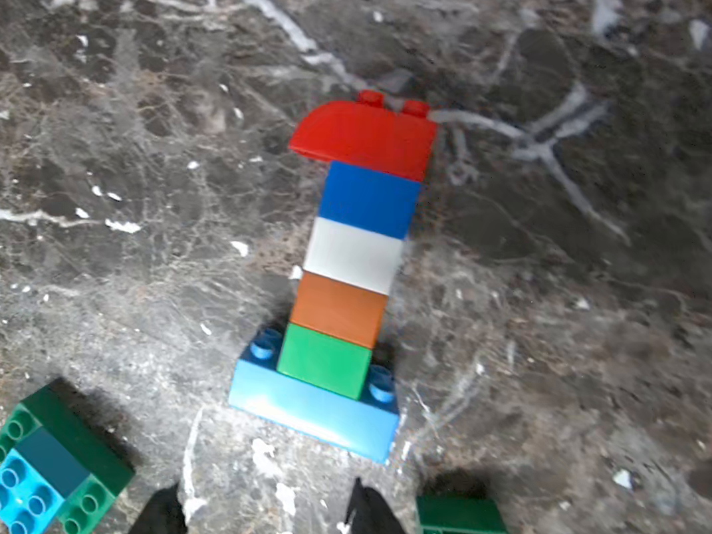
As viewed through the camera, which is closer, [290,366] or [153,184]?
[290,366]

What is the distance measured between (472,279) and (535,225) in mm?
30

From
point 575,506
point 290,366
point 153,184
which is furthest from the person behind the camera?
point 575,506

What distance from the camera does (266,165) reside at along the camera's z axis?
0.190 m

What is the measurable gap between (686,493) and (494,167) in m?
0.141

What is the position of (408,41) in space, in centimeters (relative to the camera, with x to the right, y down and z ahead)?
(1.9, -8.3, 18.3)

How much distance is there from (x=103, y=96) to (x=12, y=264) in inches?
3.68

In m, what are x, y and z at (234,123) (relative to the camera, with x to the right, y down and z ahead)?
(-0.054, -0.058, 0.187)

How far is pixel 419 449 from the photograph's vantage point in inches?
8.20

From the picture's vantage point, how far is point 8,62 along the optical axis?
18.1 cm

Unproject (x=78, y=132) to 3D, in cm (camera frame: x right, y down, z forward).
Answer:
(-13.0, -5.9, 18.6)

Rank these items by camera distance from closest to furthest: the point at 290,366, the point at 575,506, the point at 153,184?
1. the point at 290,366
2. the point at 153,184
3. the point at 575,506

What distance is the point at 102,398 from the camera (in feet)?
0.675

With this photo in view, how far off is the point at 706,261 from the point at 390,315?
114mm

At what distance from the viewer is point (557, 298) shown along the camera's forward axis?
7.81 inches

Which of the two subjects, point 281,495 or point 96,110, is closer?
point 96,110

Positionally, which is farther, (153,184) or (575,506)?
(575,506)

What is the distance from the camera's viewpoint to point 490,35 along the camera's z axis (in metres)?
0.183

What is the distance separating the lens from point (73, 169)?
0.619 ft

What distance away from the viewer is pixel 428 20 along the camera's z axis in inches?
7.17

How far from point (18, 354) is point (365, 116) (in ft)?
0.671

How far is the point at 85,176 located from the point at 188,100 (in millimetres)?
61

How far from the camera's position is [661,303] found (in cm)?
19.9
